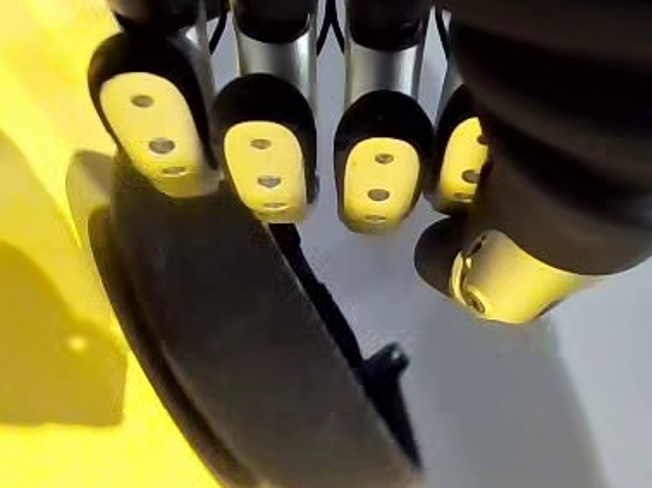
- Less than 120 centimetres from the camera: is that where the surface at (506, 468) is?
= Yes
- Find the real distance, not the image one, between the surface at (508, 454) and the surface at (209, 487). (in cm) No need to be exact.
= 77
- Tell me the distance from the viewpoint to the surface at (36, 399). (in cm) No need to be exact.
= 14
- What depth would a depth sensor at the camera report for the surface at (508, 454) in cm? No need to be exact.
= 79
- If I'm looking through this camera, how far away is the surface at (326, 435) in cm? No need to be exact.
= 13
